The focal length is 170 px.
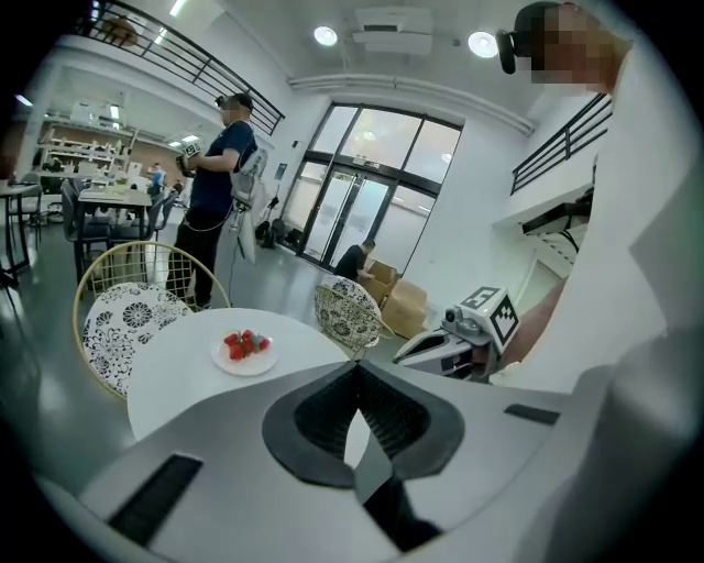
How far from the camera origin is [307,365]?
0.37 metres

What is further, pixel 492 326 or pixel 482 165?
pixel 482 165

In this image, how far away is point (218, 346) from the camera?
0.940 feet

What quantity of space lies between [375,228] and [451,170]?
2020 millimetres

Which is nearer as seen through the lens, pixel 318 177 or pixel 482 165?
pixel 482 165

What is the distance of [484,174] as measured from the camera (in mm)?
2486

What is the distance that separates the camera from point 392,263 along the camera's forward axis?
139.84 inches

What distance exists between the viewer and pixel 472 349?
0.18 m

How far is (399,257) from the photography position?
3496mm

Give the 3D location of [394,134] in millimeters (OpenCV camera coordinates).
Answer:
(970, -3428, 3173)

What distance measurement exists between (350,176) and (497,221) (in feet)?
10.83

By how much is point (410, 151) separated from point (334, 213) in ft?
7.55

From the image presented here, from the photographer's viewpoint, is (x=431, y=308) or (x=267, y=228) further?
(x=267, y=228)

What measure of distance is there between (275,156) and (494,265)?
19.019 feet

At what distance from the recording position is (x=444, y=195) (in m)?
2.86

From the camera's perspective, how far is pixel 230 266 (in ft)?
7.51

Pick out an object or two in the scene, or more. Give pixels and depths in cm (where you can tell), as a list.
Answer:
- plate (245, 363): 29.2 cm
- person (226, 186)

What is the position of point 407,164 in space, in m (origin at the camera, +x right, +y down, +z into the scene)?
(1.202, -2.546, 3.191)
